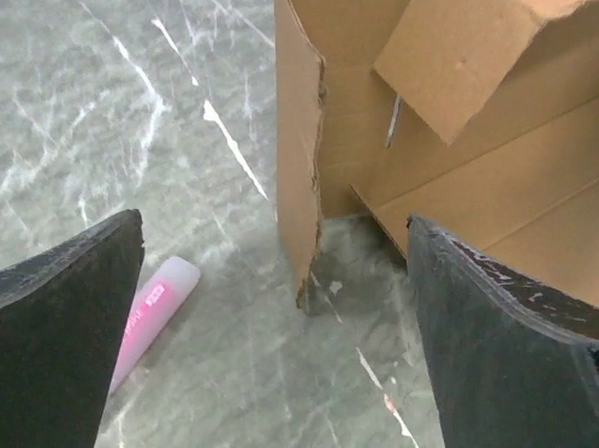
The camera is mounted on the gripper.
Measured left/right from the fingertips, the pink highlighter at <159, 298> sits 2.7 in left.
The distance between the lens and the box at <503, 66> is 7.5 in.
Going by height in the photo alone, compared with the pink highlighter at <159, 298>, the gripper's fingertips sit higher.
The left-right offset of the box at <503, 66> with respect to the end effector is 3.2 in right.
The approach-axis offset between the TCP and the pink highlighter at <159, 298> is 1.6 in.
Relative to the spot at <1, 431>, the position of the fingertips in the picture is higher.
